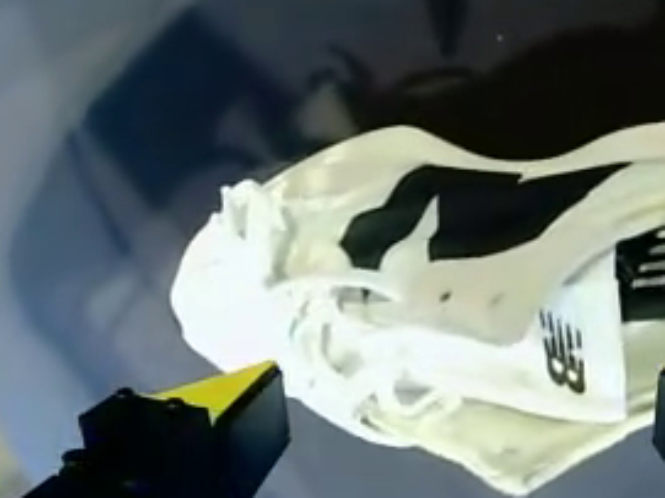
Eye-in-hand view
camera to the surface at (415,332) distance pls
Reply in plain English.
14.3 centimetres, roughly.

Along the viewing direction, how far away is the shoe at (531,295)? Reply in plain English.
About 11.7 centimetres from the camera.

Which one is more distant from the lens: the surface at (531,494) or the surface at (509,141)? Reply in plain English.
The surface at (531,494) is further.

